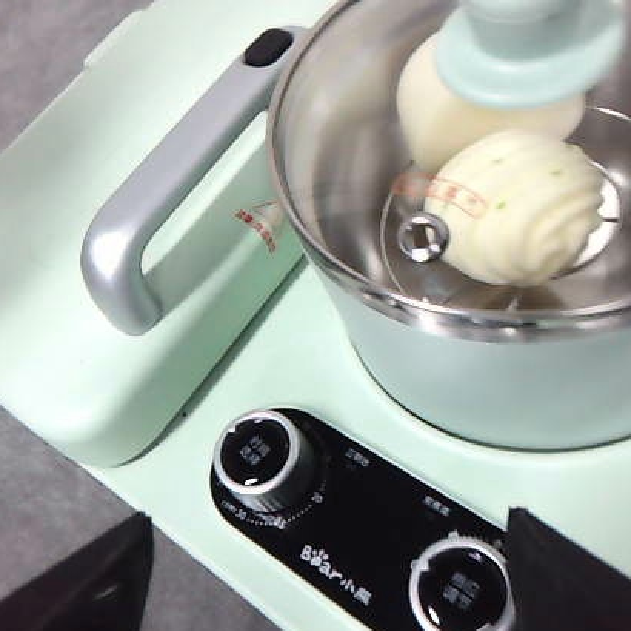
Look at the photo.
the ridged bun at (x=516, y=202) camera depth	216 mm.
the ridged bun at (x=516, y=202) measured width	56 mm.
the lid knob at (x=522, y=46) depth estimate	176 mm.
